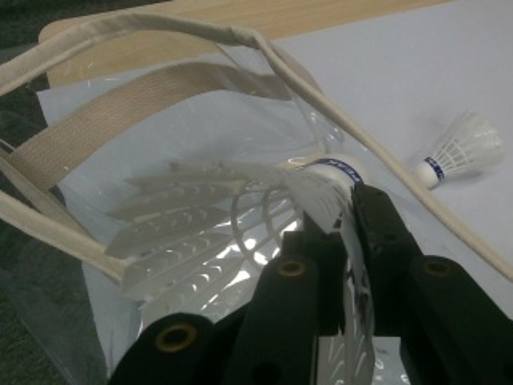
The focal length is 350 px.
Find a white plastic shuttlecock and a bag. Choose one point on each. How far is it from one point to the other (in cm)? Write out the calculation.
White plastic shuttlecock: at (468, 148), depth ≈ 31.7 cm
Bag: at (217, 106), depth ≈ 33.3 cm
Offset across the image ≈ 23.8 cm
Depth offset = 33.3 - 31.7 = 1.6 cm
Distance = √(offset across the image² + depth offset²) = √(23.8² + 1.6²) = 23.9 cm
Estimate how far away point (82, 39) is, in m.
0.185
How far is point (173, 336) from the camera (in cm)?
5.9
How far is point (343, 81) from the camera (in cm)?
37.0
